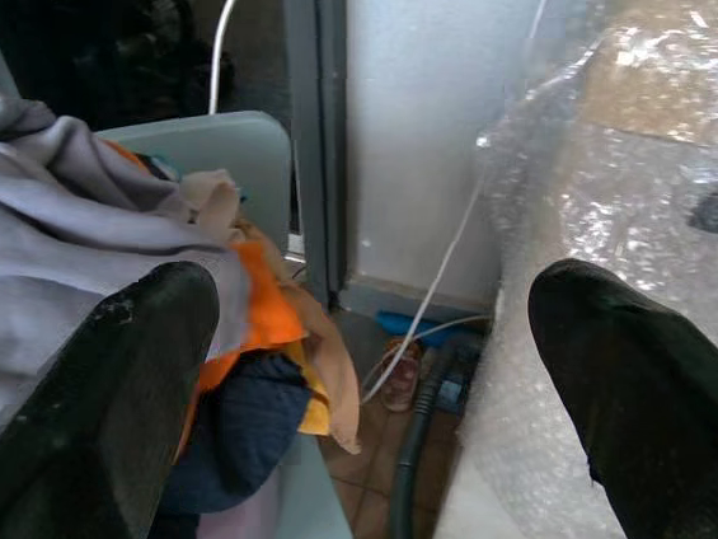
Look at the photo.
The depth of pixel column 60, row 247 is 8.9 in.
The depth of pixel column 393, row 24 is 32.1 in.
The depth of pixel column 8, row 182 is 9.1 in.
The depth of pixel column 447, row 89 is 33.8 in.
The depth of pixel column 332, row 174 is 38.6 in.
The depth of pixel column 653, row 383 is 2.7 in.
